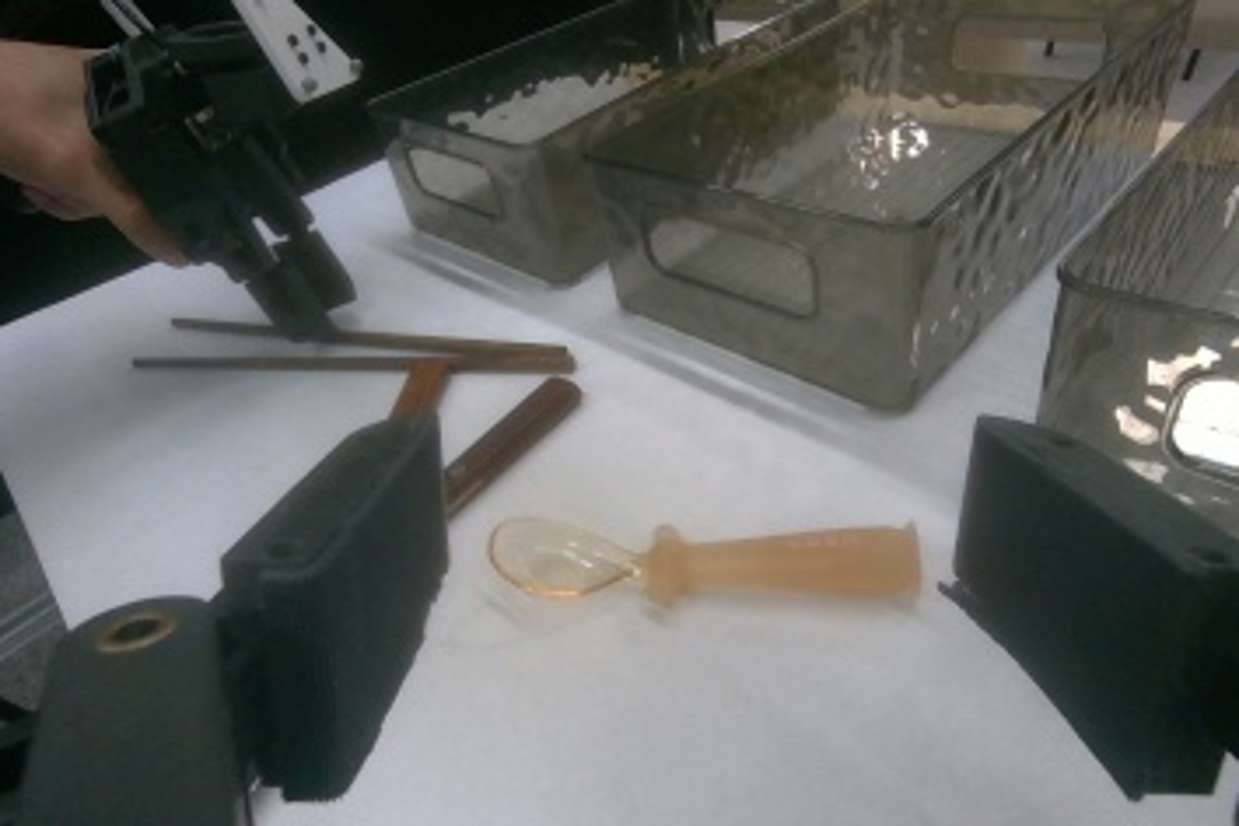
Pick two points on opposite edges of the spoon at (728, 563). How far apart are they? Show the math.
Real size ≈ 13.6 cm
Edge pixels: (491, 559), (918, 567)
Apparent size = √((918 - 491)² + (567 - 559)²) = 427 px
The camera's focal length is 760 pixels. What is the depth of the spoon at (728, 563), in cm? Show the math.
Depth = focal length × real size / apparent size = 760 × 13.6 / 427 = 24.2 cm
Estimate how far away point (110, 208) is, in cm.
31.7
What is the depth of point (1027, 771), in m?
0.181
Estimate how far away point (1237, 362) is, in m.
0.178
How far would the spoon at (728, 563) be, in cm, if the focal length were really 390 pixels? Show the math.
Depth = focal length × real size / apparent size = 390 × 13.6 / 427 = 12.4 cm
